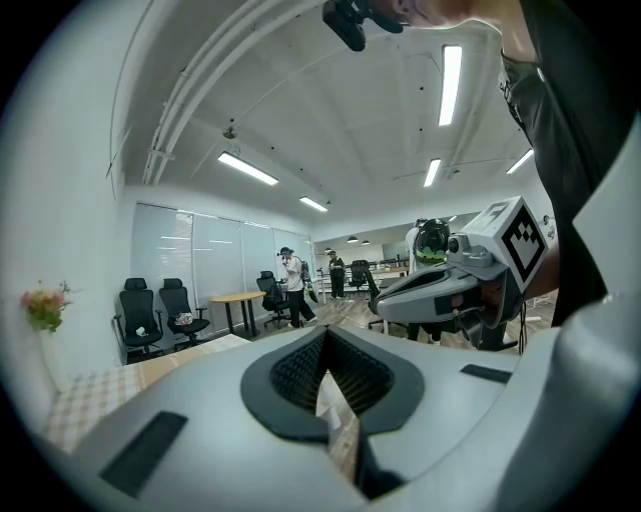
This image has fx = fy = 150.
Am I right that the surface at (285, 310) is closer to the camera than the surface at (340, 151), or not? Yes or no? no
At what distance from the camera does the surface at (390, 140) appear? 2.73m
the depth at the surface at (281, 172)? 3.33m
How far away from the viewer does the surface at (184, 245) sit? 2.10m
How far is the surface at (218, 324) from where the picture was taken? 2.48m
please estimate depth for the surface at (241, 162) 1.96m
How far is the surface at (218, 324) located from the surface at (184, 245)? 1.64m
